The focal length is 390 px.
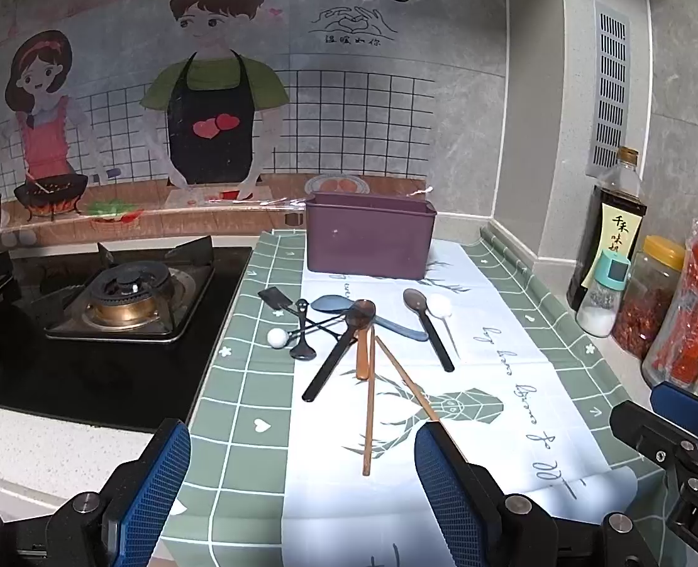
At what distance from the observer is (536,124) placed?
546 millimetres

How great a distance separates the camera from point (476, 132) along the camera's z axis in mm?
668

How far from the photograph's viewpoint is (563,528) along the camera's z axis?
6.5cm

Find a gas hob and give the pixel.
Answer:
(124,299)

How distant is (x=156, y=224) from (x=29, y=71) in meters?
0.475

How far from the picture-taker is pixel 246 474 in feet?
0.850

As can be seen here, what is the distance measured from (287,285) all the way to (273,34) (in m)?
0.441

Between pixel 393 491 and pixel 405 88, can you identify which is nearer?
pixel 393 491

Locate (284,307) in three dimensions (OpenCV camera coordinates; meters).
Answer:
(-0.081, 0.030, 0.483)

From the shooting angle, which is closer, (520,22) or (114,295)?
(114,295)

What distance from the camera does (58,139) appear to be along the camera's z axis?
1.936ft

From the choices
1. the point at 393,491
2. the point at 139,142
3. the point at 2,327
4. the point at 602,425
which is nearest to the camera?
the point at 393,491

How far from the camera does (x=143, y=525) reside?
2.54 inches

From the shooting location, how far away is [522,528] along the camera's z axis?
0.205 ft

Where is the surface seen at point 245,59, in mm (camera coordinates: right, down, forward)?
(-166, -398, 580)

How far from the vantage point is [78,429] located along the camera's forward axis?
26.9 cm

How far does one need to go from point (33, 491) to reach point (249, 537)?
19.2cm

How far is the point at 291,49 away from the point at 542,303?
57.4 cm
